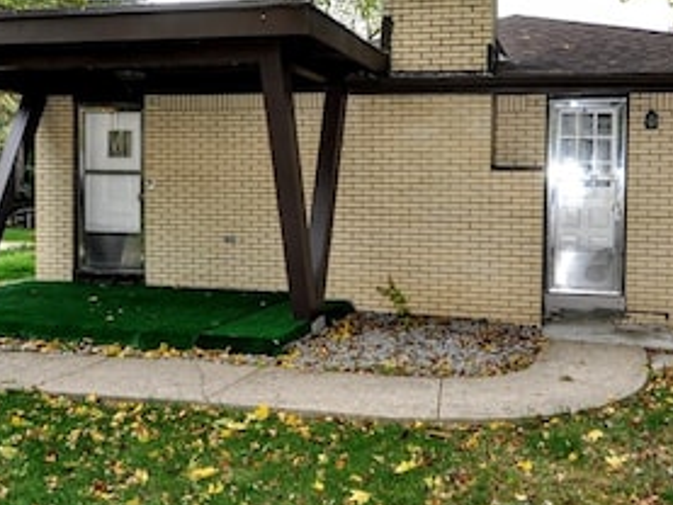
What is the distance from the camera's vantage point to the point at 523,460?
363 cm

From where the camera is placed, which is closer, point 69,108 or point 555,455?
point 555,455

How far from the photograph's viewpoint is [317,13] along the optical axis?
505 cm

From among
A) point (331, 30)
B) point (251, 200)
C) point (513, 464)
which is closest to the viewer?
point (513, 464)

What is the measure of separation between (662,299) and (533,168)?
6.81 feet

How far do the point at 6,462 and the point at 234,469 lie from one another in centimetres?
131

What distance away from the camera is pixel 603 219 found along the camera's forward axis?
278 inches

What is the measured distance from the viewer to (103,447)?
4090mm

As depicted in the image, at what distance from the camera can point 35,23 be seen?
5712mm

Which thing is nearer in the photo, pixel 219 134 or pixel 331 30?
pixel 331 30

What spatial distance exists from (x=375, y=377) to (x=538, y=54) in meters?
4.76

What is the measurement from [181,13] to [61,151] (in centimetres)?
453

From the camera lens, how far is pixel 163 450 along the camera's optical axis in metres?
4.02

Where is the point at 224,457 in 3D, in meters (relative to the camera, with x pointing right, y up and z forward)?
(-0.61, -1.18, 3.90)

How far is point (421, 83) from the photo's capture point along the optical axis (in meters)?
6.81

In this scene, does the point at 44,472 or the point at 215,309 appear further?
the point at 215,309

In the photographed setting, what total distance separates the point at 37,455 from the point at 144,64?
3376 mm

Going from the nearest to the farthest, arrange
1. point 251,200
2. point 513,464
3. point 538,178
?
point 513,464
point 538,178
point 251,200

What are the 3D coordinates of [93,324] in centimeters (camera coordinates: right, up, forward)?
(-224, -64, 645)

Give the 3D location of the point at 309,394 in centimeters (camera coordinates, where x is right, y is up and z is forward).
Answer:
(-14, -100, 466)

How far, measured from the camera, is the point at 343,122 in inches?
279

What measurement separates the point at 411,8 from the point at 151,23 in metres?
3.03

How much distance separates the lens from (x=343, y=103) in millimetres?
6828
